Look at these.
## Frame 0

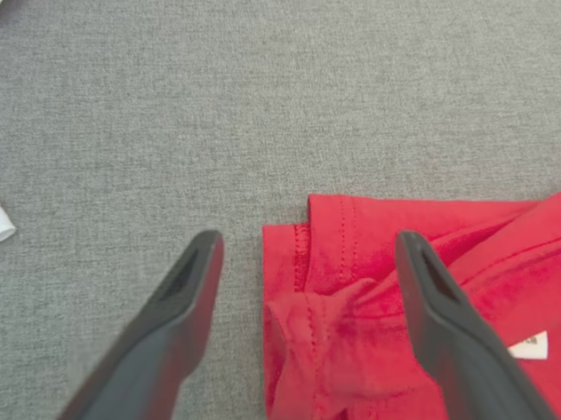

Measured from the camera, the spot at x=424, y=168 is 7.8 inches away.
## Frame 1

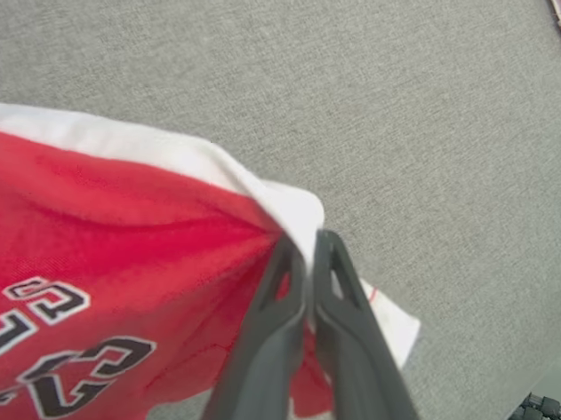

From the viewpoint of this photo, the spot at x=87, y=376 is 4.7 inches away.
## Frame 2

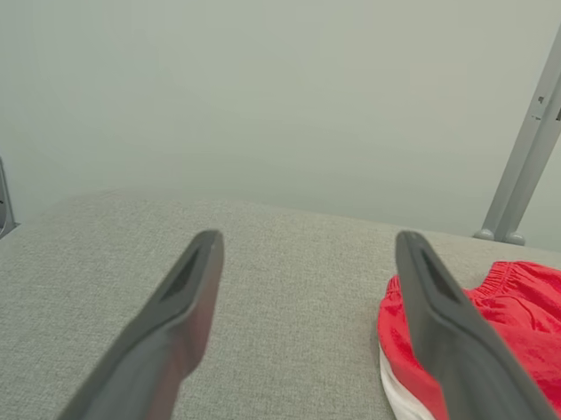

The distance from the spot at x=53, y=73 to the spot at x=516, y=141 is 32.7 inches.
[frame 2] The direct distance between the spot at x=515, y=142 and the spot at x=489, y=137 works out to 1.9 inches.
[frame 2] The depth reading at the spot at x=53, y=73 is 30.8 inches.
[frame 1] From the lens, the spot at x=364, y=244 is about 9.1 inches away.
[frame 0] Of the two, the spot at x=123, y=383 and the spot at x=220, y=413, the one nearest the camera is the spot at x=123, y=383.
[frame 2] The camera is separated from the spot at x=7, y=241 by 17.0 inches.
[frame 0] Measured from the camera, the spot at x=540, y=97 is 8.8 inches away.
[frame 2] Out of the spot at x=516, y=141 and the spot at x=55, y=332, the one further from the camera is the spot at x=516, y=141.
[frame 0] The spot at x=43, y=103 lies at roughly 7.5 inches from the camera.
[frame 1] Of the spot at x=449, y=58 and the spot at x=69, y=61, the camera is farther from the spot at x=449, y=58.
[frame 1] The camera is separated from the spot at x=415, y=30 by 11.0 inches.
